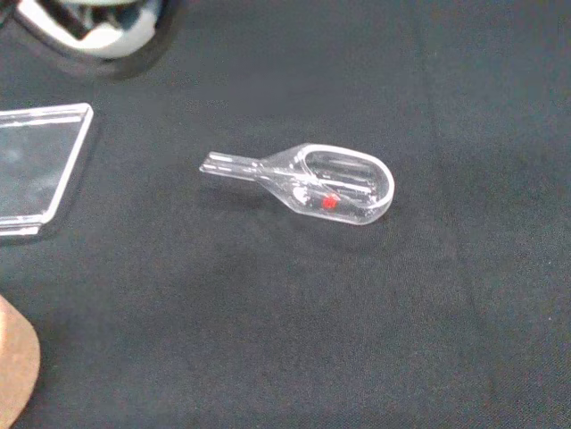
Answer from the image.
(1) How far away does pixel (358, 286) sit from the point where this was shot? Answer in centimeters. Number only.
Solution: 25.4
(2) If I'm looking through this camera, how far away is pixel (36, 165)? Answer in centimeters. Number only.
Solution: 34.0
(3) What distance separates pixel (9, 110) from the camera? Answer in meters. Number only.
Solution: 0.383
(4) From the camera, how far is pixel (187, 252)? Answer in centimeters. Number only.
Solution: 27.9
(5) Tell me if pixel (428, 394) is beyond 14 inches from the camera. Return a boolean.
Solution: false
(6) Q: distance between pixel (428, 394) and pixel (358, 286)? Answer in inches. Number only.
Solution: 2.2
